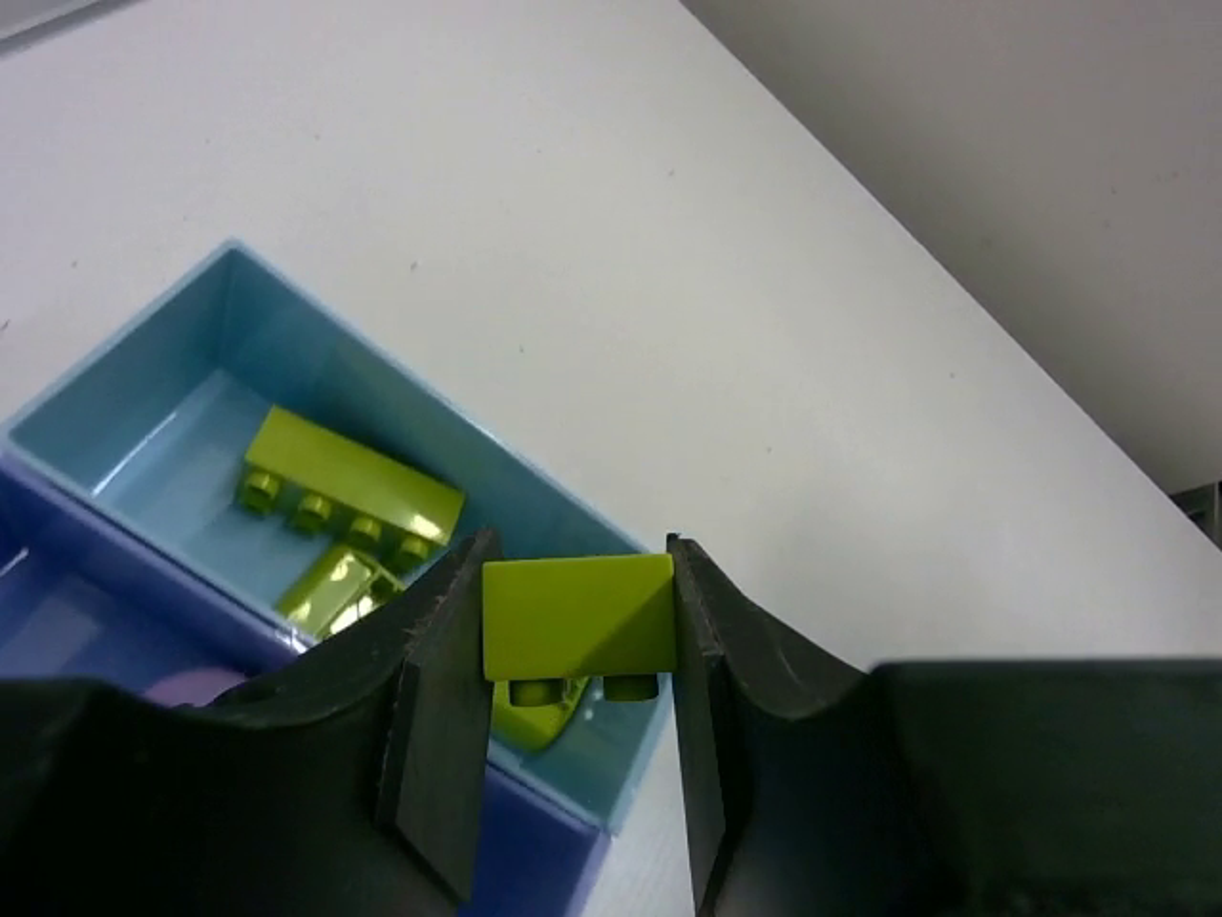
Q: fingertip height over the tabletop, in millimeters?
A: 124 millimeters
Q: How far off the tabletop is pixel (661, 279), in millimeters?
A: 0 millimeters
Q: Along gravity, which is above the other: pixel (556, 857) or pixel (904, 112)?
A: Pixel (556, 857)
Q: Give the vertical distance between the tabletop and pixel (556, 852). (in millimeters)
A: 59 millimeters
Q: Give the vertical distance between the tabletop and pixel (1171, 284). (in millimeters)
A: 72 millimeters
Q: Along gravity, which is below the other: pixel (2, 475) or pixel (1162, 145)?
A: Pixel (2, 475)
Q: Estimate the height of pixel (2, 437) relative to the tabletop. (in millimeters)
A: 73 millimeters
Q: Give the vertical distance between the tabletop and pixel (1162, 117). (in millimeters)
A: 125 millimeters
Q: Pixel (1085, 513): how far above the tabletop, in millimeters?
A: 0 millimeters
